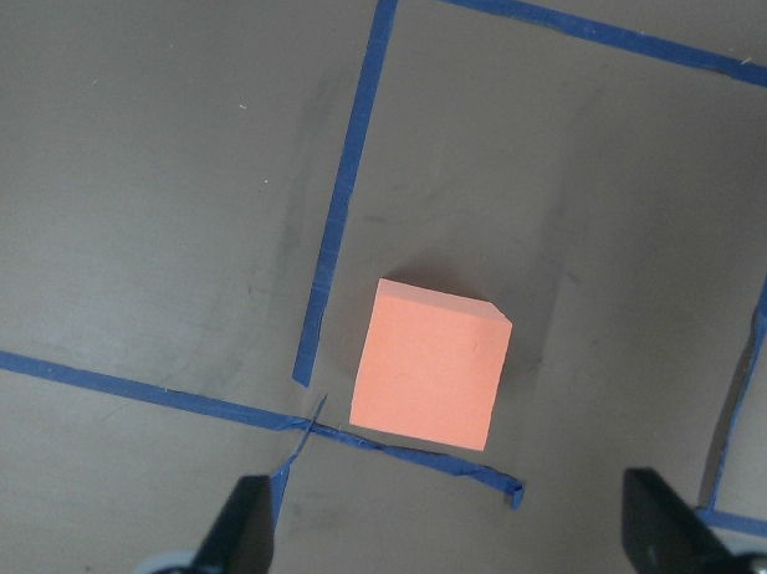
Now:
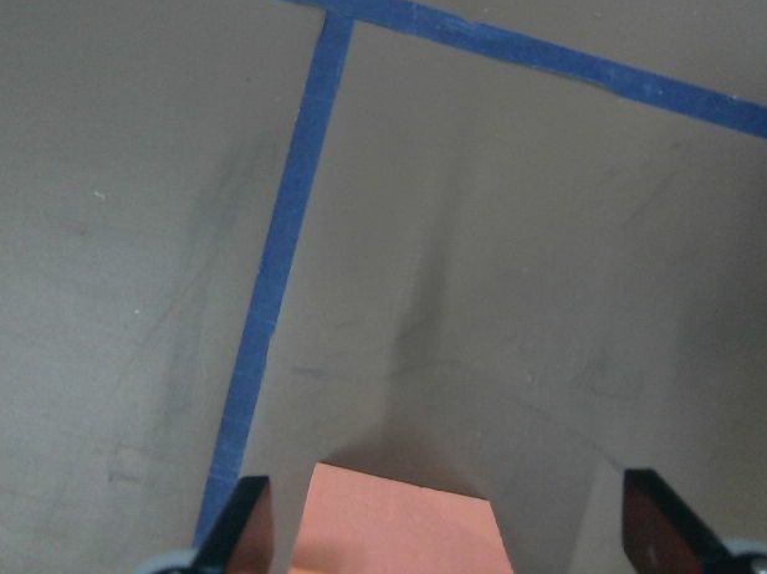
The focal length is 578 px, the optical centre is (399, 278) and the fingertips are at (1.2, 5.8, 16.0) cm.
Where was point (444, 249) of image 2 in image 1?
[459, 137]
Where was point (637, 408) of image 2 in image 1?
[584, 239]
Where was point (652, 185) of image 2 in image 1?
[589, 92]
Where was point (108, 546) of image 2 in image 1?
[247, 334]
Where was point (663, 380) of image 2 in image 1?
[600, 220]
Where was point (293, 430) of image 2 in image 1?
[365, 257]
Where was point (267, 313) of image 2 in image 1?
[348, 181]
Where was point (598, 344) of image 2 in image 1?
[558, 197]
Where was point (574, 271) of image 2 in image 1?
[542, 149]
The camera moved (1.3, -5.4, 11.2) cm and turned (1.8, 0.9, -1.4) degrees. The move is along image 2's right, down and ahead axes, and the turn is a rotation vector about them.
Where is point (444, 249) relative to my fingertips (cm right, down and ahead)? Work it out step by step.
Same point in image 1: (459, 137)
Lens distortion: small
With the camera's turn undone = (459, 137) rotated by (-1.8, -0.9, 1.4) degrees = (453, 158)
Disparity in y = 158 - 249 = -91 px
Pixels from centre = 158 - 278 = -120 px
Depth = (focal length * move down - pixels from centre * move ahead) / disparity = (578 * (-5.4) - (-120) * 11.2) / (-91) = (-3121.2 - (-1344)) / (-91) = -1777.2 / (-91) = 19.5 cm
Right of the camera = (x - centre x) * depth / focal length = (444 - 399) * 19.5 / 578 = 1.5 cm
Down from the camera = (y - centre y) * depth / focal length = (249 - 278) * 19.5 / 578 = -1.0 cm
Offset = (right, down, depth) - fingertips = (1.5, -1.0, 19.5) - (1.2, 5.8, 16.0) = (0.3, -6.8, 3.5) cm
Would the fingertips close on that exact spot? no
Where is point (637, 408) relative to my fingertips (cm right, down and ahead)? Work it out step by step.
Same point in image 1: (584, 239)
Lens distortion: small
With the camera's turn undone = (584, 239) rotated by (-1.8, -0.9, 1.4) degrees = (574, 262)
Disparity in y = 262 - 408 = -146 px
Pixels from centre = 262 - 278 = -16 px
Depth = (focal length * move down - pixels from centre * move ahead) / disparity = (578 * (-5.4) - (-16) * 11.2) / (-146) = (-3121.2 - (-179.2)) / (-146) = -2942 / (-146) = 20.2 cm
Right of the camera = (x - centre x) * depth / focal length = (637 - 399) * 20.2 / 578 = 8.3 cm
Down from the camera = (y - centre y) * depth / focal length = (408 - 278) * 20.2 / 578 = 4.5 cm
Offset = (right, down, depth) - fingertips = (8.3, 4.5, 20.2) - (1.2, 5.8, 16.0) = (7.1, -1.3, 4.2) cm
Would the fingertips close on that exact spot? no
